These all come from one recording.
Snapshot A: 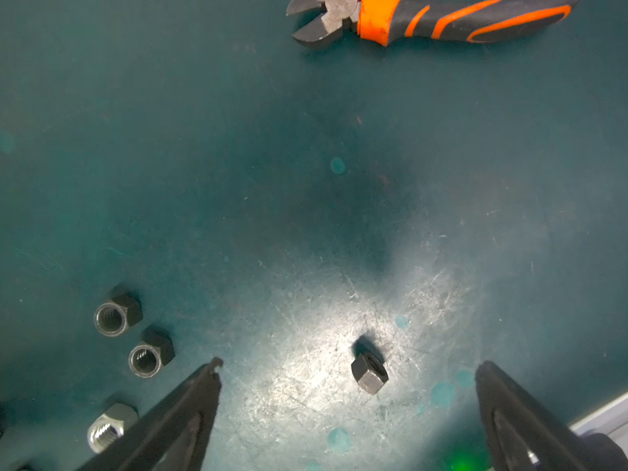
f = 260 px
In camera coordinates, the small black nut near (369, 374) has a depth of 6 inches.
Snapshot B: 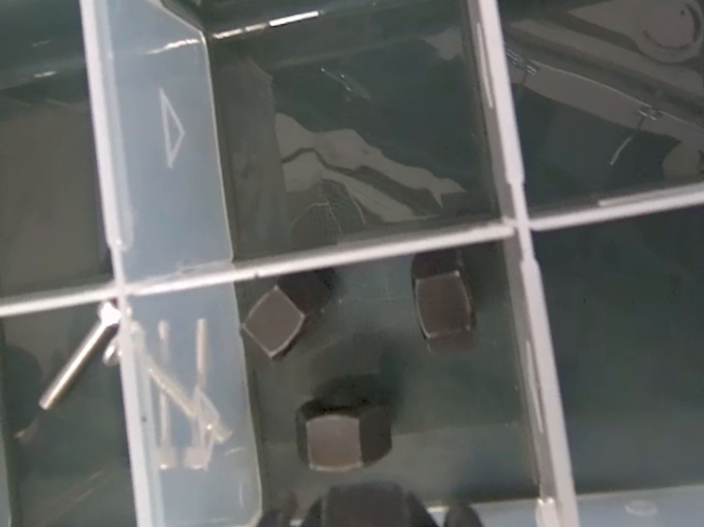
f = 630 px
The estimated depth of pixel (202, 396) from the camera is 6 inches.
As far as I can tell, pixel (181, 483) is 5 inches from the camera.
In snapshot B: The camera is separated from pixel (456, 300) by 6 inches.
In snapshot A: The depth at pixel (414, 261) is 6 inches.
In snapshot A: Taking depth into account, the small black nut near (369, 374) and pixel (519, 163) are 6 inches apart.
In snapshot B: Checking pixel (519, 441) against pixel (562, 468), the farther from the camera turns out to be pixel (519, 441).
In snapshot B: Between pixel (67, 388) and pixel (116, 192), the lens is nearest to pixel (116, 192).
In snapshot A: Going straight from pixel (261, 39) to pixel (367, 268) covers 6 inches.
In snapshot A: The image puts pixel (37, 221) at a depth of 8 inches.
